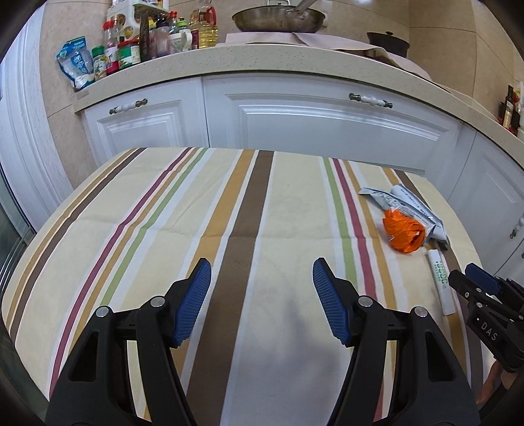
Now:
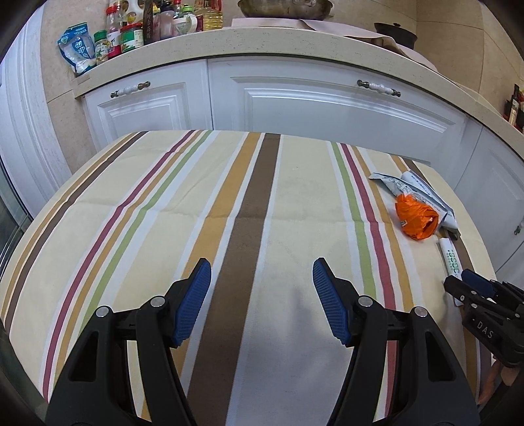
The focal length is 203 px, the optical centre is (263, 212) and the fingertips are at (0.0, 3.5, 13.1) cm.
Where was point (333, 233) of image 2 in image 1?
[320, 250]
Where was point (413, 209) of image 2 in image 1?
[399, 224]
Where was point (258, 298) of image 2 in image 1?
[249, 311]
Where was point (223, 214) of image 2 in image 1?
[217, 233]
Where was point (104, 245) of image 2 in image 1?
[106, 263]
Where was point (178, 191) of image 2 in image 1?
[175, 210]
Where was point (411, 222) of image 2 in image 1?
[397, 237]
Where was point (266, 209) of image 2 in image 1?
[258, 228]
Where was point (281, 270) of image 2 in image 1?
[270, 286]
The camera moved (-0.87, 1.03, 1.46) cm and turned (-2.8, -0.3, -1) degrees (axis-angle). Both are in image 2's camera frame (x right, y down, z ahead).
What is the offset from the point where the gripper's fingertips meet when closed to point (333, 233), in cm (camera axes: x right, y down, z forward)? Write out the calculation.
Match in image 1: (320, 250)
Lens distortion: small
With the camera's turn undone = (320, 250) rotated by (2.8, 0.3, 1) degrees = (320, 241)
Disparity in x = 320 - 333 = -13 px
Pixels from centre = 320 - 263 = 57 px
Depth = (focal length * move right - pixels from centre * move ahead) / disparity = (203 * (-0.87) - 57 * 1.46) / (-13) = (-176.61 - 83.22) / (-13) = -259.83 / (-13) = 20.0 cm
Right of the camera: about 7.3 cm
Down from the camera: about 2.2 cm
From the fingertips = (right, down, depth) - fingertips = (7.3, 2.2, 20.0) - (0.0, 3.5, 13.1) = (7.3, -1.3, 6.9) cm
Would closing now pinch that exact spot? no
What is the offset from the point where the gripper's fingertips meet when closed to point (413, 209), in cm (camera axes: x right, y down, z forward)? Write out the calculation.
Match in image 1: (399, 224)
Lens distortion: too large to triangulate
Depth: about 17.6 cm
Right of the camera: about 16.4 cm
Down from the camera: about -0.3 cm
From the fingertips = (right, down, depth) - fingertips = (16.4, -0.3, 17.6) - (0.0, 3.5, 13.1) = (16.4, -3.8, 4.5) cm
Would closing now pinch that exact spot? no
